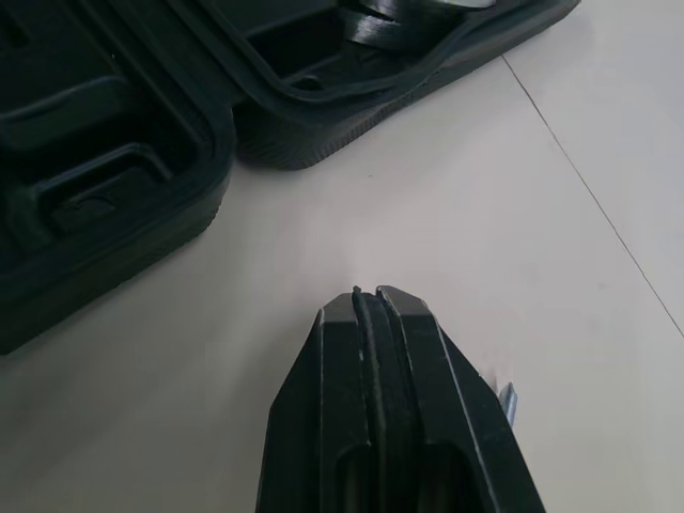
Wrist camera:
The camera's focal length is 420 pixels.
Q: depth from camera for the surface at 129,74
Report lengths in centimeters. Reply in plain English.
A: Seen from the camera, the surface at 129,74 lies at a depth of 9.5 centimeters.
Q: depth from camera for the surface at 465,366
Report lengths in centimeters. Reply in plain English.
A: Seen from the camera, the surface at 465,366 lies at a depth of 6.8 centimeters.
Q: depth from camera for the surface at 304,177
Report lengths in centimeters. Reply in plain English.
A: Seen from the camera, the surface at 304,177 lies at a depth of 12.1 centimeters.
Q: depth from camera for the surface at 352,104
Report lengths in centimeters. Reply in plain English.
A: Seen from the camera, the surface at 352,104 lies at a depth of 10.5 centimeters.
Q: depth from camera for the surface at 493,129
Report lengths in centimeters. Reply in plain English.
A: Seen from the camera, the surface at 493,129 lies at a depth of 15.6 centimeters.
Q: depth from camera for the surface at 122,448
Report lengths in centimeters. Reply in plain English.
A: Seen from the camera, the surface at 122,448 lies at a depth of 8.5 centimeters.
